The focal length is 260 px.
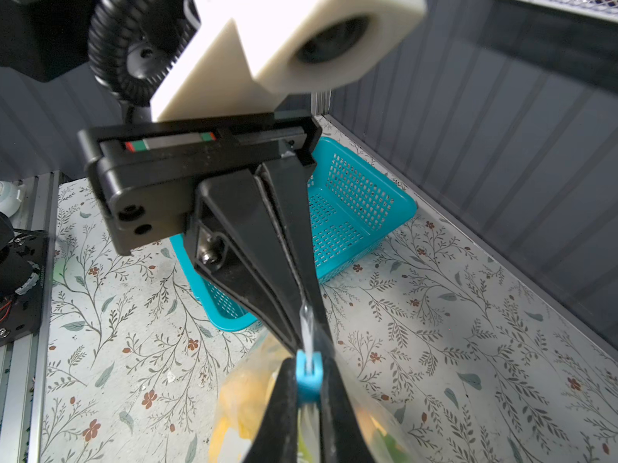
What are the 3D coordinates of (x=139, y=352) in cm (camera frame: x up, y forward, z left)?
(-16.0, 37.5, 24.0)

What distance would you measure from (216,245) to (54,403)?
15.73 inches

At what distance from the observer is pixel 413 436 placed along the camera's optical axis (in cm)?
32.2

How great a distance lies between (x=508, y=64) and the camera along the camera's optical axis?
1.320 ft

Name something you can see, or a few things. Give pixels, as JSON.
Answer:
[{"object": "clear zipper strip", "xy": [306, 322]}]

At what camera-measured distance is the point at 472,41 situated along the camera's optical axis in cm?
43.4

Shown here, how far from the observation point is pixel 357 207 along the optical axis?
1.740 ft

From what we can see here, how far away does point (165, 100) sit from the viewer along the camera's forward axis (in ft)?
0.31

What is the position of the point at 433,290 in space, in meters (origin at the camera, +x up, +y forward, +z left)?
(-0.095, 0.447, -0.212)

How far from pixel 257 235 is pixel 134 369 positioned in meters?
0.38

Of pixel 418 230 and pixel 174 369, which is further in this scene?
pixel 418 230

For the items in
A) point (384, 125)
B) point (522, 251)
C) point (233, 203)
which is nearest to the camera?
point (233, 203)

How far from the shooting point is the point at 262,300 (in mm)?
125

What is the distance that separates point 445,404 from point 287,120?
0.39 m

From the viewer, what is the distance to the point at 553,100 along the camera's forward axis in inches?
14.67

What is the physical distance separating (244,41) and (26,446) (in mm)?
494

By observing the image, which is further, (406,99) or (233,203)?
(406,99)

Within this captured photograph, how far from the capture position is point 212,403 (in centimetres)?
34.0
